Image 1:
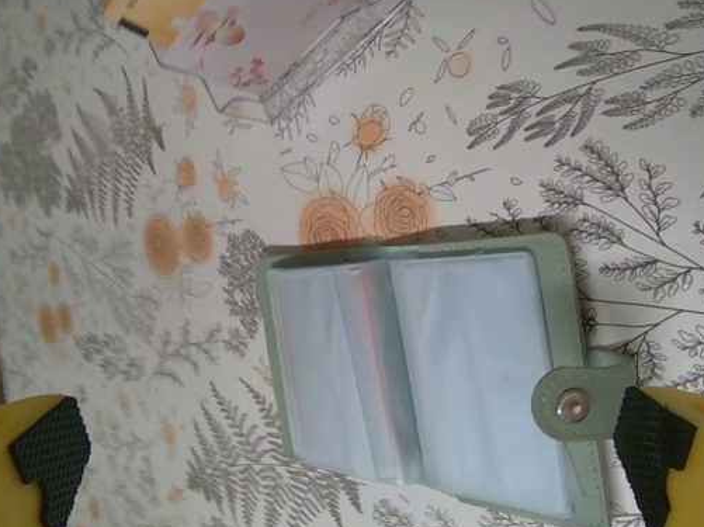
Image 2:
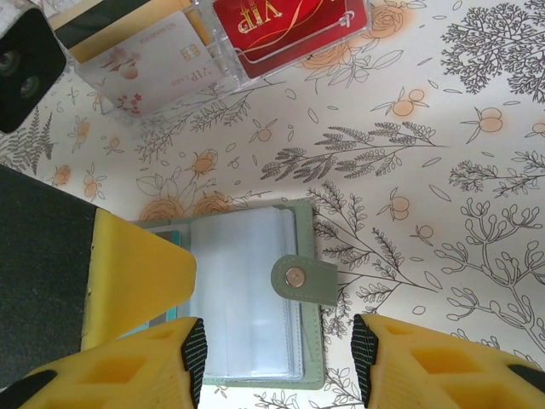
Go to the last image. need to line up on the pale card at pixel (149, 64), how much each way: To center the pale card at pixel (149, 64) on the tool axis, the gripper moves 8.8 cm left and 6.3 cm up.
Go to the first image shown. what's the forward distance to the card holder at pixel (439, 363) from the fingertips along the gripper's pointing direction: The axial distance from the jaws to the card holder at pixel (439, 363) is 9.8 cm.
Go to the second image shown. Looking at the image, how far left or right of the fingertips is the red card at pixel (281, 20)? With respect to the gripper tips, the lateral displacement of the red card at pixel (281, 20) is 0.4 cm right.
